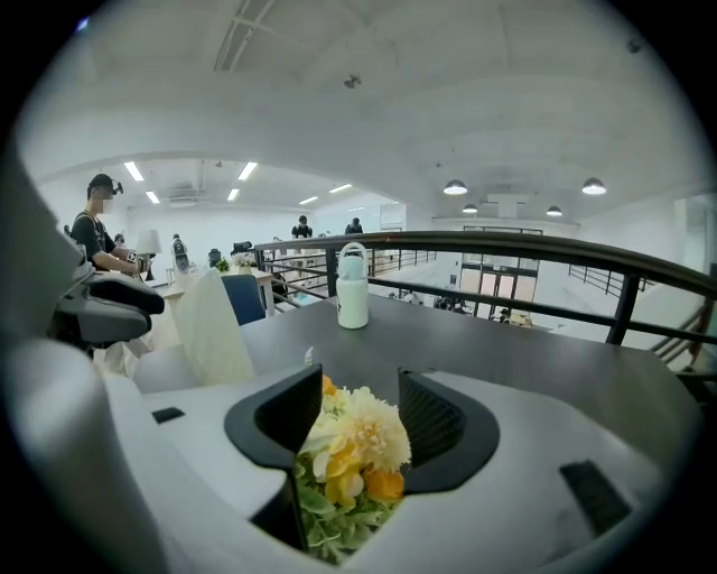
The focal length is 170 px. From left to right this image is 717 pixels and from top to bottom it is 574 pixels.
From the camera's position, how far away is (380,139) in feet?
9.83

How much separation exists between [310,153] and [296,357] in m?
2.94

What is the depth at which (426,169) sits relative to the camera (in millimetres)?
4304

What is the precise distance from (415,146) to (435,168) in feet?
4.00

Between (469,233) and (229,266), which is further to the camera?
(229,266)

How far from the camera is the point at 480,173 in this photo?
151.72 inches

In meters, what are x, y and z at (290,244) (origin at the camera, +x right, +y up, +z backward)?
(-0.569, 0.313, -1.325)

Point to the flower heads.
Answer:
(350,440)

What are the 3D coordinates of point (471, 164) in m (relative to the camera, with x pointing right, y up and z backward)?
(3.065, 3.254, -3.568)

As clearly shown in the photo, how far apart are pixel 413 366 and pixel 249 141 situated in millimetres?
2763

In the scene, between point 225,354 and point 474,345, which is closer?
point 225,354

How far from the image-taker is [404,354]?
32.8cm

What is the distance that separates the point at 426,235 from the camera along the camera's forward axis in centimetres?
62.4

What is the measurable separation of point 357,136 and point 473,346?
3738 millimetres

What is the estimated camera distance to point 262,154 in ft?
5.69

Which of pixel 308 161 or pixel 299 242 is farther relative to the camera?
pixel 308 161

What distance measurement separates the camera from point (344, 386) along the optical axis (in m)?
0.25

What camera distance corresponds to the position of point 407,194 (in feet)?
14.28
